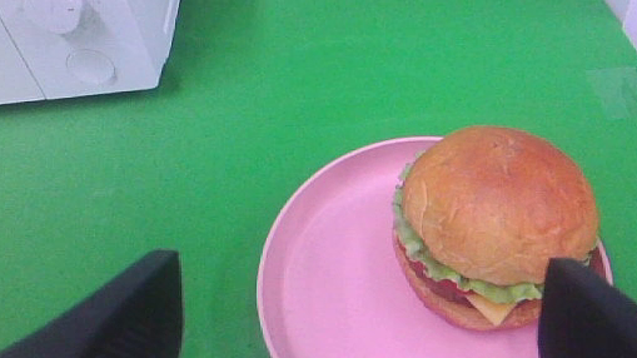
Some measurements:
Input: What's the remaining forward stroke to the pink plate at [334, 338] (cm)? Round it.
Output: 20 cm ahead.
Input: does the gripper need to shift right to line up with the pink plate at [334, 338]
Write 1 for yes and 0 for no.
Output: 0
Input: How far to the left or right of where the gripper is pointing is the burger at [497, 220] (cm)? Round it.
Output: Roughly 7 cm to the right.
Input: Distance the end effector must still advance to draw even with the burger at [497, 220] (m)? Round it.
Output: 0.17 m ahead.
